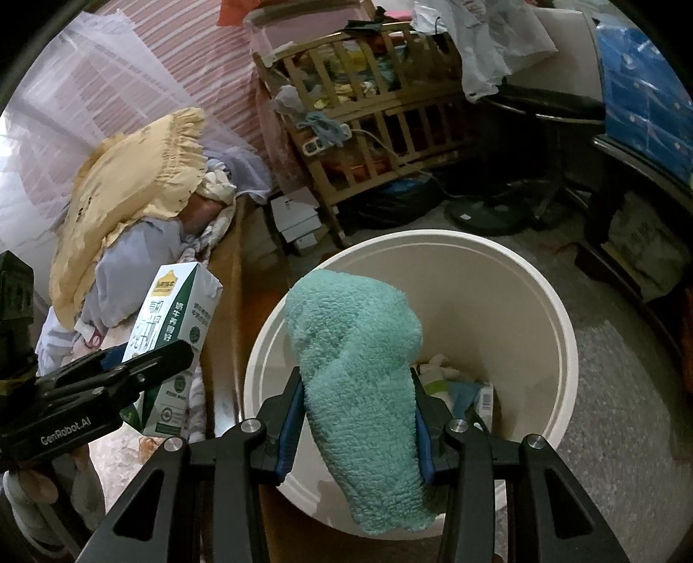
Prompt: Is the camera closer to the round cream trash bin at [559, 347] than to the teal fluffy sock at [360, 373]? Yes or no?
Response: no

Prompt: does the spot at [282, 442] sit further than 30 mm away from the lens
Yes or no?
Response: yes

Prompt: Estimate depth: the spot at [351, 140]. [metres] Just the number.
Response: 0.819

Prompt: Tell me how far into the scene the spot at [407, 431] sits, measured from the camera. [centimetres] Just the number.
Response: 8.7

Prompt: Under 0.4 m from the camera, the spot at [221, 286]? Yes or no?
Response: yes

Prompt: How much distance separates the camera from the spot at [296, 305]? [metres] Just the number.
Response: 0.120

